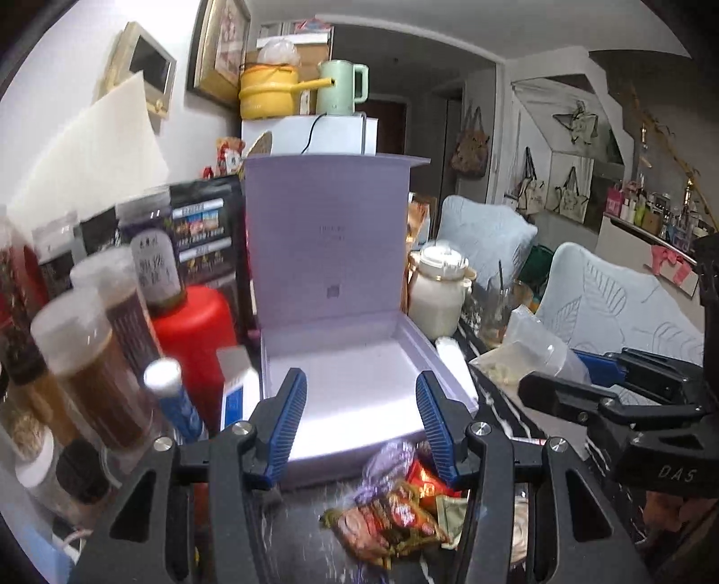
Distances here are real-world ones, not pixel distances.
distance point 428,305 to point 556,115 = 245.1 cm.
viewer distance to point 367,248 = 38.4 cm.
closest between point 428,305 and point 556,115 = Point 428,305.
depth to point 294,170 = 30.6 cm.
farther target (point 481,447, point 378,220) = Point 378,220.
range point 378,220 to point 385,395 = 23.9 cm.
